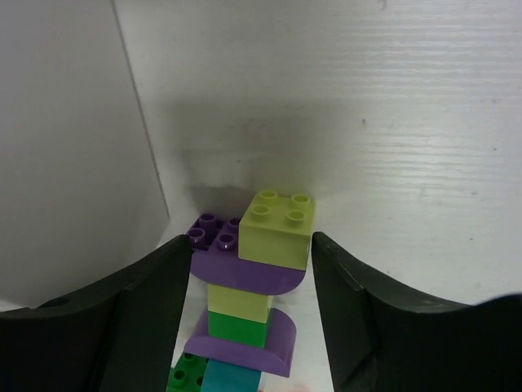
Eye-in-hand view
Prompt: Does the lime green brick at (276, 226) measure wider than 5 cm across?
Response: nope

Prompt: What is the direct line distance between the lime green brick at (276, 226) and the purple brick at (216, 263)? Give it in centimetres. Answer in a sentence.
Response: A straight line from the lime green brick at (276, 226) to the purple brick at (216, 263) would be 3.3 cm long.

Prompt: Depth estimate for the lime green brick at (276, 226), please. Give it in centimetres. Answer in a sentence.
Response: The depth of the lime green brick at (276, 226) is 13.1 cm.

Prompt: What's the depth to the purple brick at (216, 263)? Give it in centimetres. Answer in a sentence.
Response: The camera is separated from the purple brick at (216, 263) by 14.2 cm.

